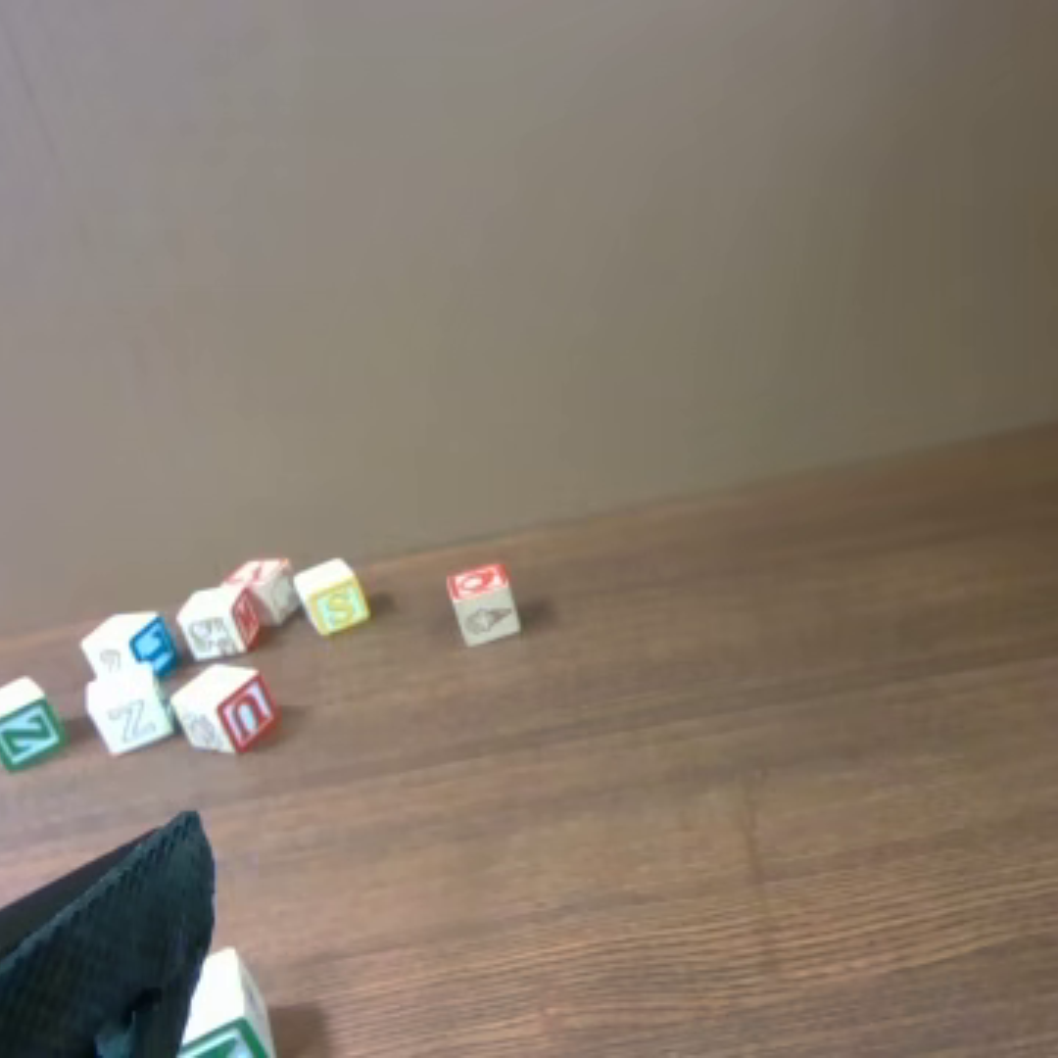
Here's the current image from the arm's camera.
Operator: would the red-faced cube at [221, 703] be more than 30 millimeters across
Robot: yes
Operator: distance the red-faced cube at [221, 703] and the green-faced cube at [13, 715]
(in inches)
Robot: around 4.6 inches
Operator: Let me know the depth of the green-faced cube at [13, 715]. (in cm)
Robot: around 46.7 centimeters
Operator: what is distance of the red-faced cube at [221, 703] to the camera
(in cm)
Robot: around 44.5 centimeters
